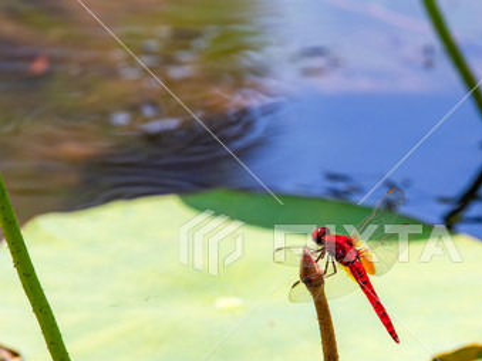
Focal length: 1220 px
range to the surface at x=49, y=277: 0.493 metres.
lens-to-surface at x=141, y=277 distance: 0.492 metres.
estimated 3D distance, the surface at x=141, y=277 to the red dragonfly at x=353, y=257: 0.157 metres.
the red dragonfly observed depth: 0.358 metres.
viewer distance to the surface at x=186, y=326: 0.464 metres.
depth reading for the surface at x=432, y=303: 0.484 metres.
